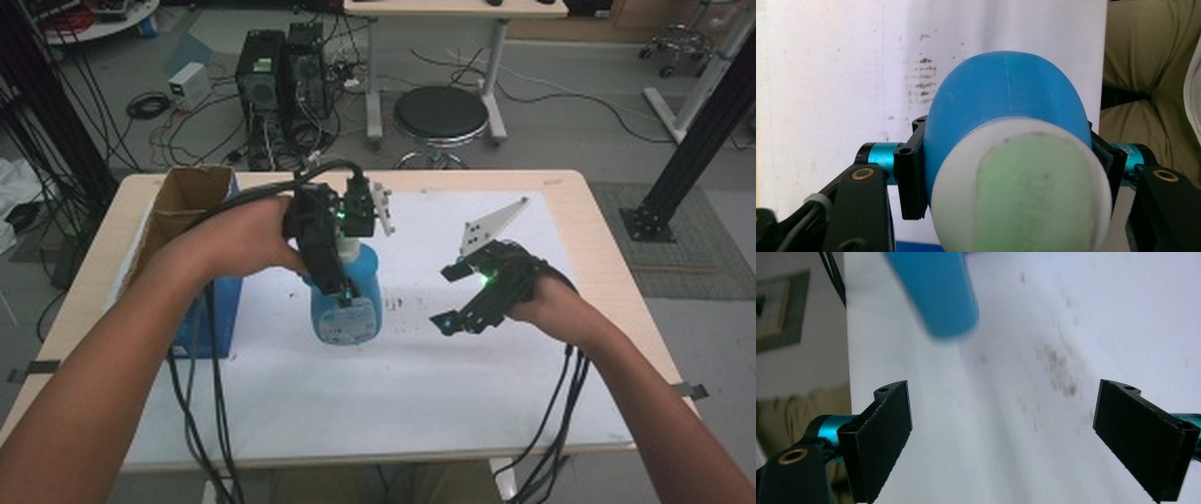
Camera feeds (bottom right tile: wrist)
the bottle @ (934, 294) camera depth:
12.0cm
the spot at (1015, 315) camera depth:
29.6cm
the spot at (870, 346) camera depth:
30.0cm
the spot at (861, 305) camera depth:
33.8cm
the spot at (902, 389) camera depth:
9.9cm
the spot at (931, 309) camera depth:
12.7cm
